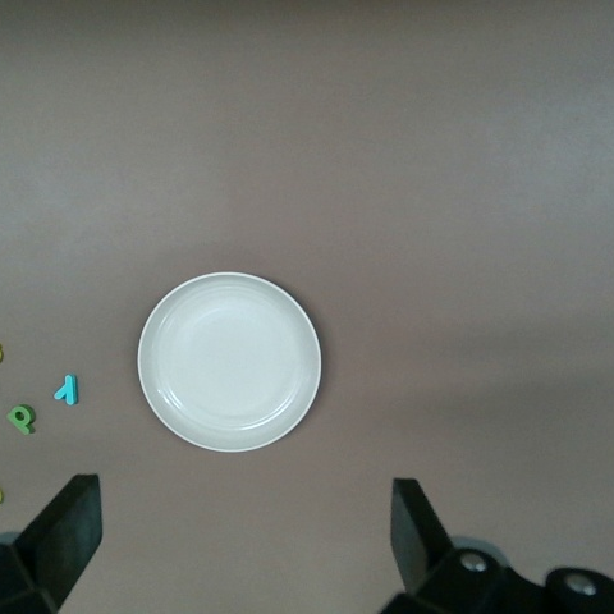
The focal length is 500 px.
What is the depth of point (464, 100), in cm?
51.5
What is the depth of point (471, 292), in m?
0.539
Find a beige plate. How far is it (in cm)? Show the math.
Position in the image: (229, 361)
Edges: (137, 362), (321, 362)
Apparent size = 321 - 137 = 184 px
Actual size ≈ 19.9 cm
Distance = focal length * actual size / apparent size = 500 * 19.9 / 184 = 54.1 cm
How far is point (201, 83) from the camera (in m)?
0.522
